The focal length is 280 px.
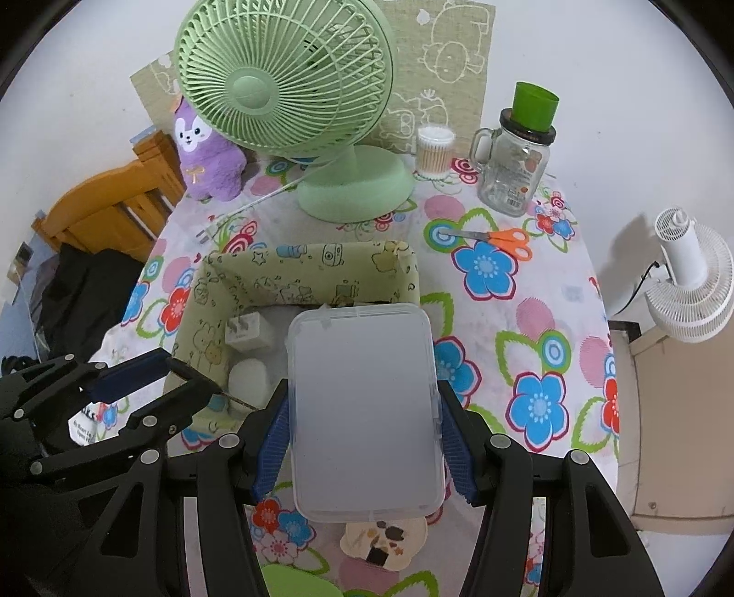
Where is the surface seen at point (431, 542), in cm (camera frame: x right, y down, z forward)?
(6.2, 21.2, 19.4)

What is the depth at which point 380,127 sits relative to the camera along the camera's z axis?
1.273 ft

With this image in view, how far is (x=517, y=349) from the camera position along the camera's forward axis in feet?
0.88

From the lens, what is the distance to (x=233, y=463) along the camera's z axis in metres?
0.07

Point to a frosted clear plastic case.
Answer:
(365, 409)

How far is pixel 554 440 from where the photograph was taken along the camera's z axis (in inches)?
8.67

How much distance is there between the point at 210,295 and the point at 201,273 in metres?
0.02

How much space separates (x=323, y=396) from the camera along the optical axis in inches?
3.96

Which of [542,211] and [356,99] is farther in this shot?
[542,211]

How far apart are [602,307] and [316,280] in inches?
14.04

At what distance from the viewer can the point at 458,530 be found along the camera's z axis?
19.6 centimetres

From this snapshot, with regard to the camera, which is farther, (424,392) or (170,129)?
(170,129)

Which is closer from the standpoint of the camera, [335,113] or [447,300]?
[335,113]

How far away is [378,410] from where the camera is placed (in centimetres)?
9.8

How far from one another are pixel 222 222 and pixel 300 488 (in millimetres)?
411

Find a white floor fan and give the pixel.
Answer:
[688, 285]

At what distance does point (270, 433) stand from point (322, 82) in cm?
22.0

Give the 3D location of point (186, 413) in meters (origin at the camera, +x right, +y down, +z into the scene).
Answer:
(-0.086, 0.048, 0.111)

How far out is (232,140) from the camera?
232mm

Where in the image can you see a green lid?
(298, 581)

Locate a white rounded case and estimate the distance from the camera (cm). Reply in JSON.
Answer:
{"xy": [250, 381], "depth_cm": 25.1}
